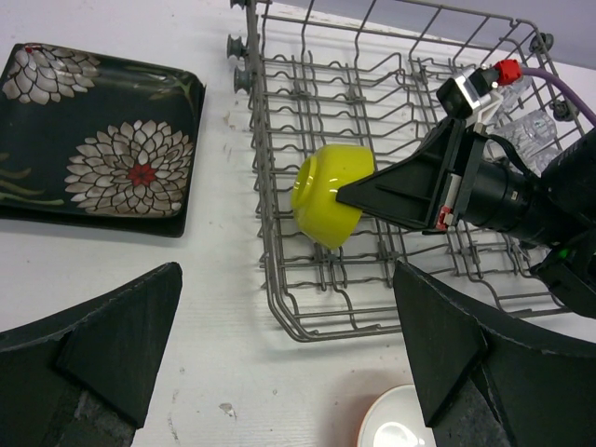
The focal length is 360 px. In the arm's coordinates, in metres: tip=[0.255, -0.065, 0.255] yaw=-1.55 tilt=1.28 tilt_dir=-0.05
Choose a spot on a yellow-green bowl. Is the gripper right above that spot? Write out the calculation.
Yellow-green bowl: pixel (328, 221)
Going straight down, the gripper lands at: (233, 348)
Offset right in the picture ≈ 0.071 m
Offset up in the picture ≈ 0.106 m
Picture right, in the arm's axes = (cos(yaw), sin(yaw)) = (cos(-1.55), sin(-1.55)) = (0.021, -1.000)
Picture up, in the arm's axes = (-sin(yaw), cos(yaw)) = (1.000, 0.021)
Move = offset right × picture right + offset up × picture up = 0.071 × (0.021, -1.000) + 0.106 × (1.000, 0.021) = (0.107, -0.069) m
New position = tip + move = (0.255, -0.065) + (0.107, -0.069) = (0.362, -0.134) m
Length of the move = √(0.107² + (-0.069)²) = 0.127 m
Lined up (within 0.02 m)? 0.127 ≥ 0.02, so no
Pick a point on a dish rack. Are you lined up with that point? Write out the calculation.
Dish rack: pixel (326, 78)
Going straight down, the gripper lands at: (233, 348)
Offset right in the picture ≈ 0.101 m
Offset up in the picture ≈ 0.372 m
Picture right, in the arm's axes = (cos(yaw), sin(yaw)) = (cos(-1.55), sin(-1.55)) = (0.021, -1.000)
Picture up, in the arm's axes = (-sin(yaw), cos(yaw)) = (1.000, 0.021)
Move = offset right × picture right + offset up × picture up = 0.101 × (0.021, -1.000) + 0.372 × (1.000, 0.021) = (0.374, -0.093) m
New position = tip + move = (0.255, -0.065) + (0.374, -0.093) = (0.629, -0.158) m
Length of the move = √(0.374² + (-0.093)²) = 0.385 m
Lined up (within 0.02 m)? 0.385 ≥ 0.02, so no
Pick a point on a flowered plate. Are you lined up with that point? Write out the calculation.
Flowered plate: pixel (100, 129)
Going straight down, the gripper lands at: (233, 348)
Offset right in the picture ≈ -0.164 m
Offset up in the picture ≈ 0.218 m
Picture right, in the arm's axes = (cos(yaw), sin(yaw)) = (cos(-1.55), sin(-1.55)) = (0.021, -1.000)
Picture up, in the arm's axes = (-sin(yaw), cos(yaw)) = (1.000, 0.021)
Move = offset right × picture right + offset up × picture up = -0.164 × (0.021, -1.000) + 0.218 × (1.000, 0.021) = (0.215, 0.169) m
New position = tip + move = (0.255, -0.065) + (0.215, 0.169) = (0.470, 0.104) m
Length of the move = √(0.215² + 0.169²) = 0.273 m
Lined up (within 0.02 m)? 0.273 ≥ 0.02, so no
